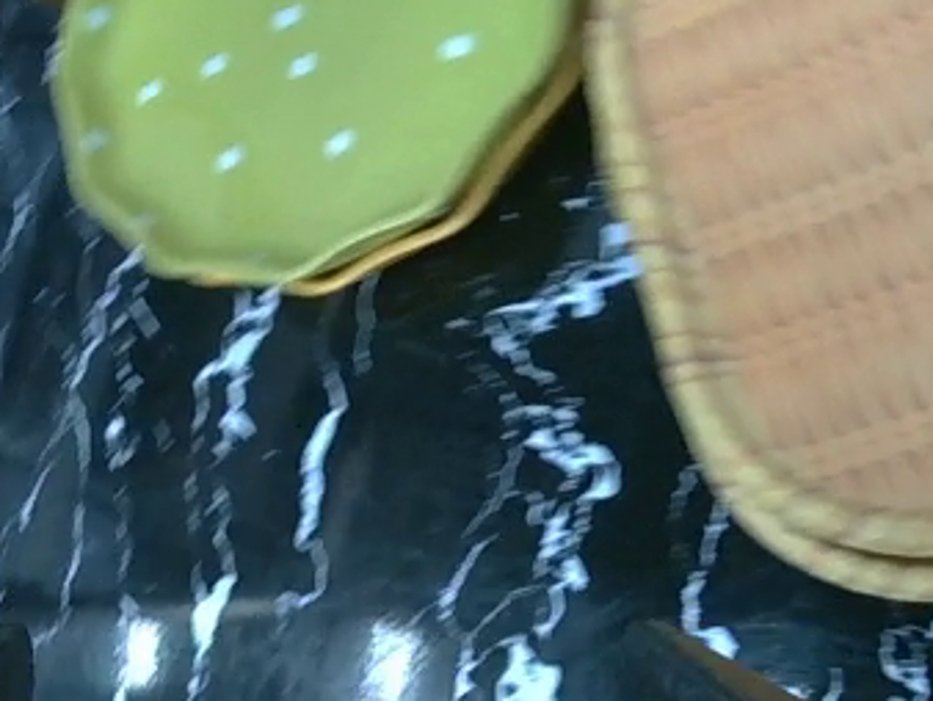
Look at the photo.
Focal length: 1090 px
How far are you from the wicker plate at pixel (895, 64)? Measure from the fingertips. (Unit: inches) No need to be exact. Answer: approximately 9 in
